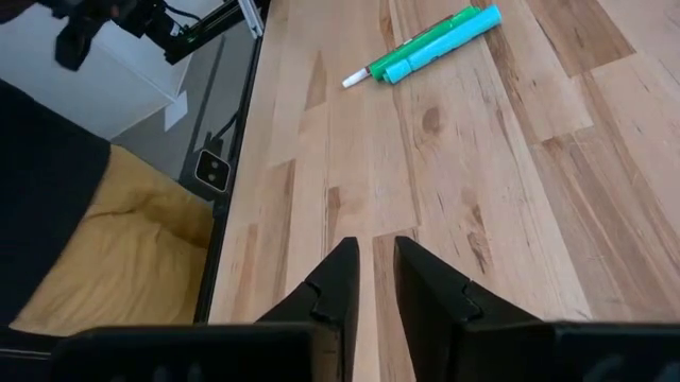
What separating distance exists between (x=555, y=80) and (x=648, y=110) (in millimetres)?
67

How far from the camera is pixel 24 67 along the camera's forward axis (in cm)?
258.5

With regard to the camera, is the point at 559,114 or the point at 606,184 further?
the point at 559,114

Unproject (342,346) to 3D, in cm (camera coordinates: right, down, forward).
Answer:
(-0.1, 2.9, 6.4)

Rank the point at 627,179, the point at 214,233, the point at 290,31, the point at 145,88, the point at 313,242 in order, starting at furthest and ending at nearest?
the point at 145,88 → the point at 290,31 → the point at 214,233 → the point at 313,242 → the point at 627,179

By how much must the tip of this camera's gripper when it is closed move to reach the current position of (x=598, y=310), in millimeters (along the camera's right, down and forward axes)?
(130, 48, 81)

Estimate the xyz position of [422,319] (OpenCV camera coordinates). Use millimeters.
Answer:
(17, 29, 77)

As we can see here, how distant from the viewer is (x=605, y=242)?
204 mm

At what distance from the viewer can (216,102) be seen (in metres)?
2.584

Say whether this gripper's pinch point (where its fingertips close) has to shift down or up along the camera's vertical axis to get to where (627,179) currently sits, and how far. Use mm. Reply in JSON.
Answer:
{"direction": "up", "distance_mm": 26}

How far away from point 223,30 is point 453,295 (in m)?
0.810

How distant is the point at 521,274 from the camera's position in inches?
8.63

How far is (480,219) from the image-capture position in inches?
9.82

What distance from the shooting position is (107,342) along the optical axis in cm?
3.5

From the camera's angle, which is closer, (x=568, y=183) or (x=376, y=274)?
(x=568, y=183)

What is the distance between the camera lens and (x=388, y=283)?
0.861 feet

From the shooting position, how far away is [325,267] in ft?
0.268

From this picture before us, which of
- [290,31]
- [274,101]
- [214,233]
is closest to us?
[214,233]

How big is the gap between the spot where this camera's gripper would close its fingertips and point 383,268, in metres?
0.168

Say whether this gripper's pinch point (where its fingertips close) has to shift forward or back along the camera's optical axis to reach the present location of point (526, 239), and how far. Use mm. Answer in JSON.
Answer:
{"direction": "forward", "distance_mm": 118}

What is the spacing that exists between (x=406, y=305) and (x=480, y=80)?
0.912 ft

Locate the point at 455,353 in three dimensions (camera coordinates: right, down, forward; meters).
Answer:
(0.019, 0.029, 0.061)

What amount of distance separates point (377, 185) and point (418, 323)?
23.7 cm

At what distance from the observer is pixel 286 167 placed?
0.392m

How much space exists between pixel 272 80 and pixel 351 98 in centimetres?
17.0

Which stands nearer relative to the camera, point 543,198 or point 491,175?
point 543,198

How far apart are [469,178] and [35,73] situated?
3.561 metres
